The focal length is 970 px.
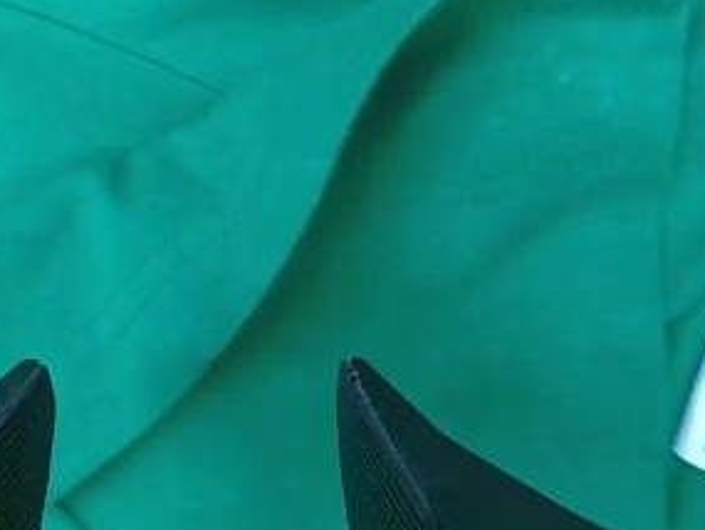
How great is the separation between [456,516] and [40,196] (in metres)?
0.130

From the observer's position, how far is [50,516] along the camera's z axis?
0.207 m

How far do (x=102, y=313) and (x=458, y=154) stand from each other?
0.077 metres

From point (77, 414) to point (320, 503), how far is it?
0.176 feet

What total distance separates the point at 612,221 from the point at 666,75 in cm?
2.6

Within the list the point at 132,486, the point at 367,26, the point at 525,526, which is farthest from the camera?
the point at 132,486

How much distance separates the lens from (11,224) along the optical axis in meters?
0.193

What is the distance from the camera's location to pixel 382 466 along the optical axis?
110mm

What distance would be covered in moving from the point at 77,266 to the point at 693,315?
11.7cm

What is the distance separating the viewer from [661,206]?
177 mm

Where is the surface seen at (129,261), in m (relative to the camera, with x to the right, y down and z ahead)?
(-0.045, -0.001, 0.191)

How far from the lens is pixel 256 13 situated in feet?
0.582

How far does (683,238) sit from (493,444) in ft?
0.168

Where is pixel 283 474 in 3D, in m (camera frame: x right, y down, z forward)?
(-0.014, 0.042, 0.196)

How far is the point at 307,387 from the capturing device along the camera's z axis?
192mm

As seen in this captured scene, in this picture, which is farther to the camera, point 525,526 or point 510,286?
point 510,286

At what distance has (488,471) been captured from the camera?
0.334 ft

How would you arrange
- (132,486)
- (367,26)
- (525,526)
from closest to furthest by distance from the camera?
(525,526), (367,26), (132,486)

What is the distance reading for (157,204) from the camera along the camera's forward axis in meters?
0.188

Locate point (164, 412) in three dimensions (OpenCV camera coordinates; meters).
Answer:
(-0.039, 0.030, 0.197)

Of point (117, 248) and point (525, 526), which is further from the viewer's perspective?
point (117, 248)

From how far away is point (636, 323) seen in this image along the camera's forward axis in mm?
182

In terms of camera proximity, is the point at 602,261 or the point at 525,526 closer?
the point at 525,526
